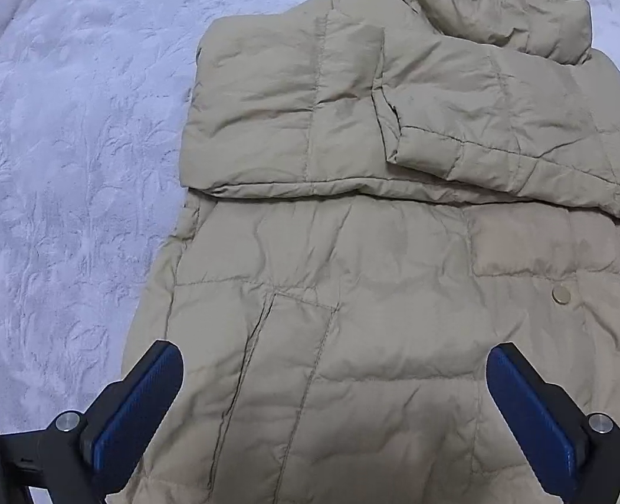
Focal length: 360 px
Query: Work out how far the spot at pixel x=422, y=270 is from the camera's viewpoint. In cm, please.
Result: ~21.0 cm
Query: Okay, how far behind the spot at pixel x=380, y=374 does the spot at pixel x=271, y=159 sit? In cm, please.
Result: ~3.7 cm
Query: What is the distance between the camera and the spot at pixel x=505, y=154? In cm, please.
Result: ~21.7 cm
